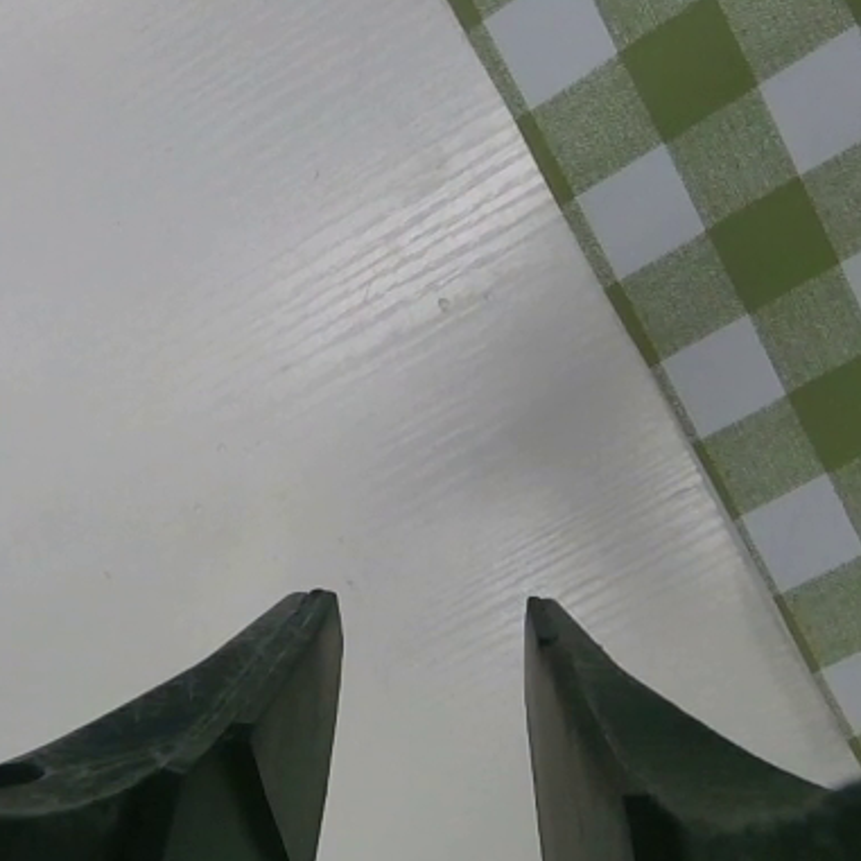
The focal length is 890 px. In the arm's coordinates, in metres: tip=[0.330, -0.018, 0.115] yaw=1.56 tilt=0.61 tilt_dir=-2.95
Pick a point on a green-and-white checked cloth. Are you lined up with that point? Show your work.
Green-and-white checked cloth: pixel (859, 188)
Spot straight below the gripper: (494, 463)
Offset right in the picture ≈ 0.088 m
Offset up in the picture ≈ 0.073 m
Picture right, in the arm's axes = (cos(yaw), sin(yaw)) = (cos(1.56), sin(1.56)) = (0.011, 1.000)
Picture up, in the arm's axes = (-sin(yaw), cos(yaw)) = (-1.000, 0.011)
Move = offset right * picture right + offset up * picture up = 0.088 * (0.011, 1.000) + 0.073 * (-1.000, 0.011) = (-0.072, 0.089) m
New position = tip + move = (0.330, -0.018) + (-0.072, 0.089) = (0.258, 0.071) m
Distance to move = sqrt((-0.072)^2 + 0.089^2) = 0.114 m
Lined up (within 0.02 m)? 0.114 >= 0.02, so no
